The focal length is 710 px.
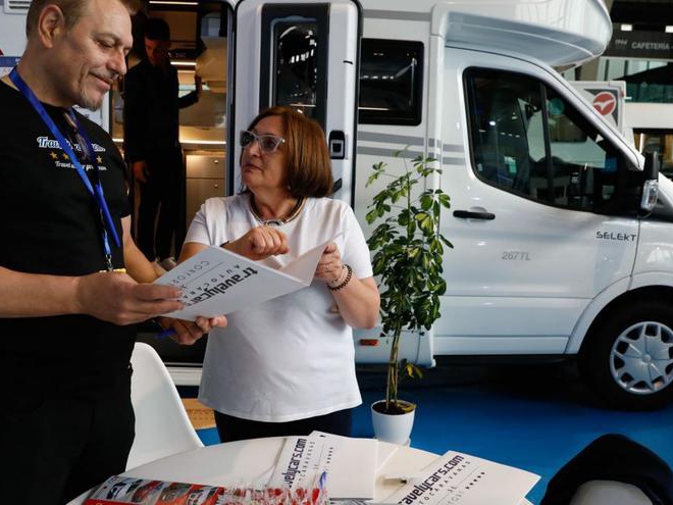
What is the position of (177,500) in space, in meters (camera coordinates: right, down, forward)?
(-0.27, 0.42, 1.20)

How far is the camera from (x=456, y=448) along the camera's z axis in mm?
3389

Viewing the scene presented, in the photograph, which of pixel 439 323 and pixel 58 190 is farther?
pixel 439 323

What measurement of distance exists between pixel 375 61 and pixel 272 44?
1.74 feet

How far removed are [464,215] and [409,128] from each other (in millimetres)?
534

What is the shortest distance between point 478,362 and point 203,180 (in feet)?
10.3

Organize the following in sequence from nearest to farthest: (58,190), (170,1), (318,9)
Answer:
(58,190)
(318,9)
(170,1)

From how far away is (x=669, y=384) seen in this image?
3.94m

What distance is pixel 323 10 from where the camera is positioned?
3.23 metres

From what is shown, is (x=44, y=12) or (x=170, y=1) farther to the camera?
(x=170, y=1)

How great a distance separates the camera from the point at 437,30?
343 centimetres

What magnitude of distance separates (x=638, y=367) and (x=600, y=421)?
396 mm

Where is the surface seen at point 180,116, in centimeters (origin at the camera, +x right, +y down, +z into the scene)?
(-139, -122, 631)

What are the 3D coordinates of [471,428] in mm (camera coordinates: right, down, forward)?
(700, 914, 3677)

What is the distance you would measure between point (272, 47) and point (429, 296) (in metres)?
1.39

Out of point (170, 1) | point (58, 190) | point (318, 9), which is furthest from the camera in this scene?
point (170, 1)

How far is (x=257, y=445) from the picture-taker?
4.97ft

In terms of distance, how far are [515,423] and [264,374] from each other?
2.43 metres

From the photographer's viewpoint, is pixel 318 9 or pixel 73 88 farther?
pixel 318 9

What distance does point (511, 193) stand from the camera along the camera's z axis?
12.1ft

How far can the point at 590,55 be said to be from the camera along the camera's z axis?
4041 millimetres

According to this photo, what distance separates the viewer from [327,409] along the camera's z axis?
1.74 metres

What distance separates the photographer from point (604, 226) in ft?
12.3
